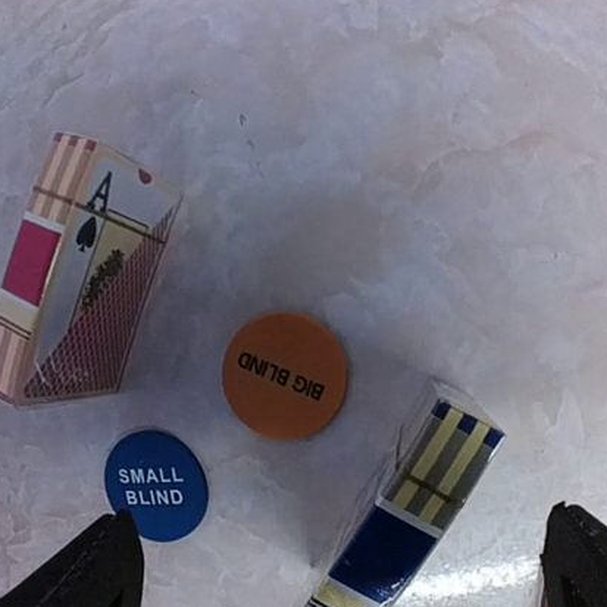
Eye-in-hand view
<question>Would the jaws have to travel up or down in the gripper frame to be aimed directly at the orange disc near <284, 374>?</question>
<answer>Move the gripper down.</answer>
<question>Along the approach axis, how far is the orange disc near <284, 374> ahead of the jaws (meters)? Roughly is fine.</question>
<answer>Approx. 0.10 m.</answer>
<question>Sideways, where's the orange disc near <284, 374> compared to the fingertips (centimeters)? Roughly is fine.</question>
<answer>From here, 2 cm left.</answer>
